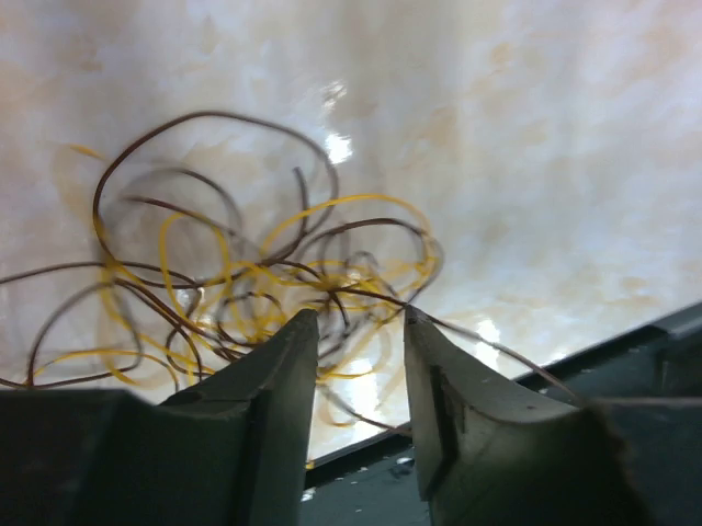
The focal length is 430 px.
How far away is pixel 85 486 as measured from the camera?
0.03 m

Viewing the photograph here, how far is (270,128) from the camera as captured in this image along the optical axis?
0.598ft

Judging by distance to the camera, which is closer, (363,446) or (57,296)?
(57,296)

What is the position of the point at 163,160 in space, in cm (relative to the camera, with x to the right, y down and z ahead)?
(-7.7, -4.1, 16.9)

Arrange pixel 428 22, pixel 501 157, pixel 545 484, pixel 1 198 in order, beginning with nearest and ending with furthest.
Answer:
pixel 545 484, pixel 1 198, pixel 428 22, pixel 501 157

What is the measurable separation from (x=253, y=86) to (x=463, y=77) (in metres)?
0.10

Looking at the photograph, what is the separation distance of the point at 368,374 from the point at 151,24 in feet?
0.64

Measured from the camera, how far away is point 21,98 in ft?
0.48

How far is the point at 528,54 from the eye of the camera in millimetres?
223

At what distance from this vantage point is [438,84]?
20.8cm

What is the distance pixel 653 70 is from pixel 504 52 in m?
0.12

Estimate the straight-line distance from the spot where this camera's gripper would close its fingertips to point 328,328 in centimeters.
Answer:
8.0

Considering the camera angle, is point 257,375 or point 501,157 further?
point 501,157

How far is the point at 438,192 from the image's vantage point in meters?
0.23

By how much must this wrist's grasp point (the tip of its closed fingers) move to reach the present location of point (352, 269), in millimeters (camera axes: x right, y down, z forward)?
(-3, -16, 71)

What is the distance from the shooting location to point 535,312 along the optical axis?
0.29 meters

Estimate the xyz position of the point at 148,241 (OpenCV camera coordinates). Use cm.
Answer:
(-8.6, -0.9, 17.6)

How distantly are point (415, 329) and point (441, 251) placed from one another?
0.413 ft

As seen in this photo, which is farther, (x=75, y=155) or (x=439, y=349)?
(x=75, y=155)

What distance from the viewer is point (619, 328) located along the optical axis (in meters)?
0.34

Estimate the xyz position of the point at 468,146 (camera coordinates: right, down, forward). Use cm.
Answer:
(5.9, -6.2, 22.6)

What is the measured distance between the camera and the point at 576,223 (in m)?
0.28

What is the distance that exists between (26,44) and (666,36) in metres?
0.33

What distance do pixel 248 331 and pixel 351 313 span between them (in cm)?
5.5

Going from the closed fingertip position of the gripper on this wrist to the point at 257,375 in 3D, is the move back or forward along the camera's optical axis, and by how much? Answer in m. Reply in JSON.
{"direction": "back", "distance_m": 0.062}

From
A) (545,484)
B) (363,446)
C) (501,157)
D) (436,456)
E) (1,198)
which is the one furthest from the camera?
(363,446)

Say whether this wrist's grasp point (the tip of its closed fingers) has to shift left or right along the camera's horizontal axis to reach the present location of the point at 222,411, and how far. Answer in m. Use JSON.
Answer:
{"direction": "left", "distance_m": 0.021}
